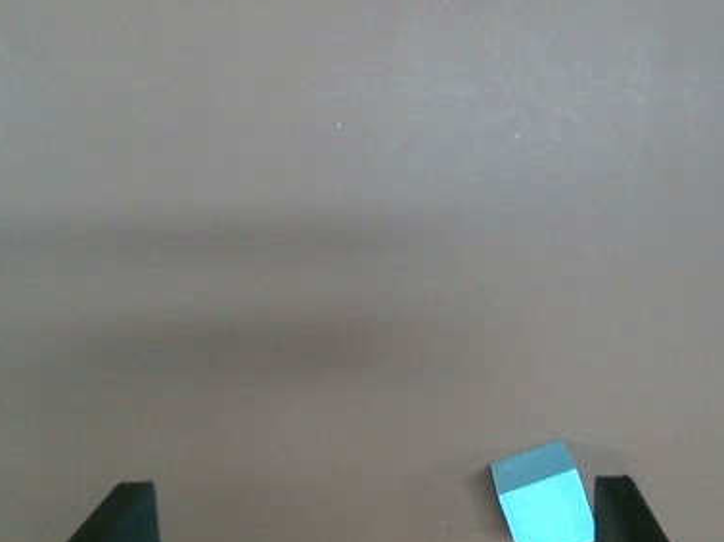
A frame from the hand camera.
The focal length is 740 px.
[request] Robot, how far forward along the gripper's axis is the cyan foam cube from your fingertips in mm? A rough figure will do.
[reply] 354
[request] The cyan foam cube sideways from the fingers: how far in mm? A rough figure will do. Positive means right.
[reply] 96
